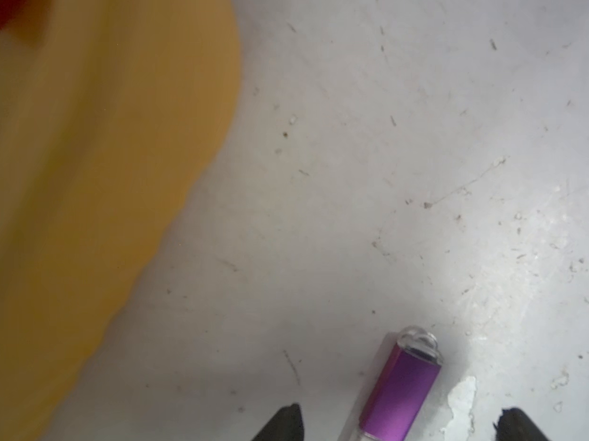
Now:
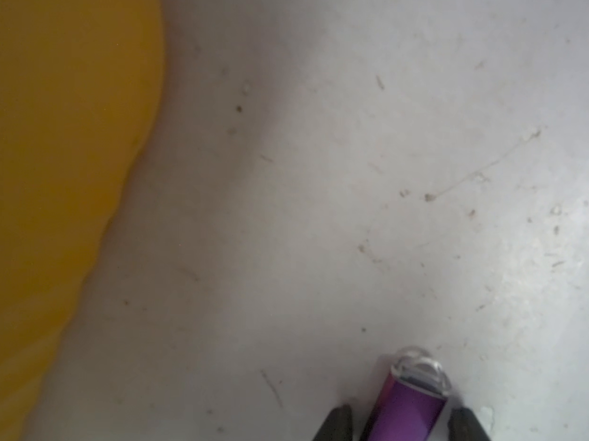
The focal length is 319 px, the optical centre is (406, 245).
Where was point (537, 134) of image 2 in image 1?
[503, 161]
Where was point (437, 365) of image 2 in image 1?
[433, 338]
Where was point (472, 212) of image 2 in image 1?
[458, 216]
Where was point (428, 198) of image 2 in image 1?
[426, 205]
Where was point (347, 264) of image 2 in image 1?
[362, 257]
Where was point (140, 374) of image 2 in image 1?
[171, 358]
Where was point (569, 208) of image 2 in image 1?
[527, 215]
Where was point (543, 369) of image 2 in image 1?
[513, 342]
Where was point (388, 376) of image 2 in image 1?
[394, 349]
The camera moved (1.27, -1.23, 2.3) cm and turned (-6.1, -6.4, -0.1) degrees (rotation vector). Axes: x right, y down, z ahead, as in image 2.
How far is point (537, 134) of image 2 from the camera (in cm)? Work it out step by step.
In image 1: (503, 161)
Lens distortion: small, but non-square pixels can throw off triangulation
Depth ≈ 7.4 cm
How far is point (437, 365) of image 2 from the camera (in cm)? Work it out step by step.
In image 1: (433, 338)
Lens distortion: small, but non-square pixels can throw off triangulation
Depth ≈ 9.0 cm
